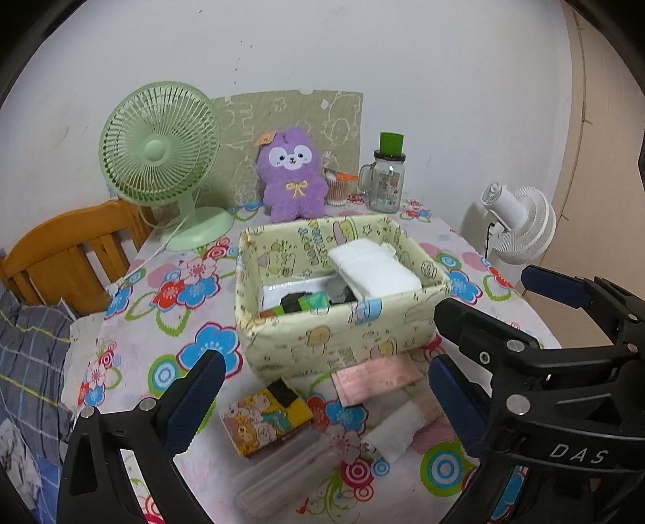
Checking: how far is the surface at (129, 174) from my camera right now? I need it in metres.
0.276m
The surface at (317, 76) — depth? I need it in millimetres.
428mm
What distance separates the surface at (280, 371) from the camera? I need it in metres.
0.220m
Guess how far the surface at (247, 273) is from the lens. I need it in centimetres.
24.3cm
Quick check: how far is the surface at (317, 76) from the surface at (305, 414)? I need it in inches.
25.1in
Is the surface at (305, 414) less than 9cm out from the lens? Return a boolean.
false
